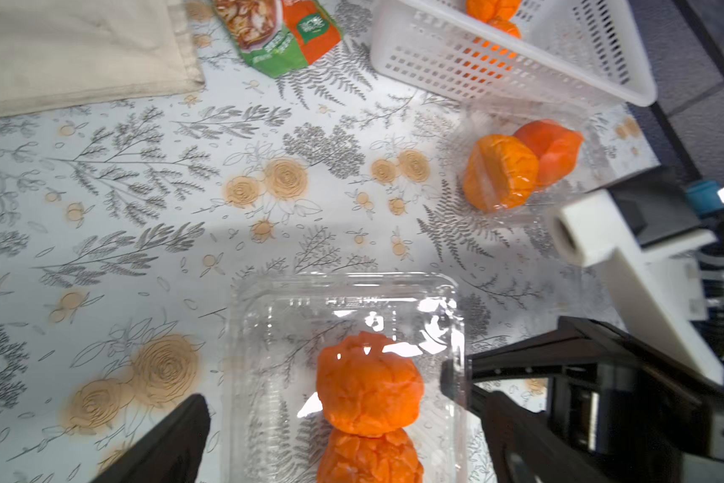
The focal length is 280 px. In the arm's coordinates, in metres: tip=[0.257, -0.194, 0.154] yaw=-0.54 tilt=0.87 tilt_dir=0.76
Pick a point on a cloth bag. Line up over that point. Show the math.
Cloth bag: pixel (30, 52)
Going straight down, the gripper lands at: (288, 377)
Error right in the picture ≈ -0.203 m
Error up in the picture ≈ 0.207 m
Picture right, in the arm's axes = (cos(yaw), sin(yaw)) = (cos(-0.54), sin(-0.54)) = (0.858, -0.514)
Picture up, in the arm's axes = (-sin(yaw), cos(yaw)) = (0.514, 0.858)
Move = error right * picture right + error up * picture up = -0.203 * (0.858, -0.514) + 0.207 * (0.514, 0.858) = (-0.068, 0.282) m
Target = tip + move = (0.257, -0.194) + (-0.068, 0.282) = (0.189, 0.088) m
Length of the move = sqrt((-0.068)^2 + 0.282^2) = 0.290 m
Lined up to begin with (within 0.02 m)? 0.290 >= 0.02, so no
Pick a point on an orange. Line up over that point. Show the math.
Orange: pixel (370, 387)
Going straight down, the gripper lands at: (288, 377)
Error right in the picture ≈ 0.038 m
Error up in the picture ≈ -0.002 m
Picture right, in the arm's axes = (cos(yaw), sin(yaw)) = (cos(-0.54), sin(-0.54)) = (0.858, -0.514)
Picture up, in the arm's axes = (-sin(yaw), cos(yaw)) = (0.514, 0.858)
Move = error right * picture right + error up * picture up = 0.038 * (0.858, -0.514) + (-0.002) * (0.514, 0.858) = (0.032, -0.021) m
Target = tip + move = (0.257, -0.194) + (0.032, -0.021) = (0.289, -0.215) m
Length of the move = sqrt(0.032^2 + (-0.021)^2) = 0.038 m
Lined up to begin with (within 0.02 m)? 0.038 >= 0.02, so no
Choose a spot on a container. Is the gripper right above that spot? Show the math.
Container: pixel (418, 28)
Going straight down, the gripper lands at: (288, 377)
Error right in the picture ≈ 0.095 m
Error up in the picture ≈ 0.293 m
Picture right, in the arm's axes = (cos(yaw), sin(yaw)) = (cos(-0.54), sin(-0.54)) = (0.858, -0.514)
Picture up, in the arm's axes = (-sin(yaw), cos(yaw)) = (0.514, 0.858)
Move = error right * picture right + error up * picture up = 0.095 * (0.858, -0.514) + 0.293 * (0.514, 0.858) = (0.232, 0.203) m
Target = tip + move = (0.257, -0.194) + (0.232, 0.203) = (0.489, 0.009) m
Length of the move = sqrt(0.232^2 + 0.203^2) = 0.308 m
Lined up (within 0.02 m)? 0.308 >= 0.02, so no
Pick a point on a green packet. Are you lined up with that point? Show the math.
Green packet: pixel (280, 26)
Going straight down, the gripper lands at: (288, 377)
Error right in the picture ≈ -0.033 m
Error up in the picture ≈ 0.329 m
Picture right, in the arm's axes = (cos(yaw), sin(yaw)) = (cos(-0.54), sin(-0.54)) = (0.858, -0.514)
Picture up, in the arm's axes = (-sin(yaw), cos(yaw)) = (0.514, 0.858)
Move = error right * picture right + error up * picture up = -0.033 * (0.858, -0.514) + 0.329 * (0.514, 0.858) = (0.141, 0.299) m
Target = tip + move = (0.257, -0.194) + (0.141, 0.299) = (0.398, 0.105) m
Length of the move = sqrt(0.141^2 + 0.299^2) = 0.331 m
Lined up (within 0.02 m)? 0.331 >= 0.02, so no
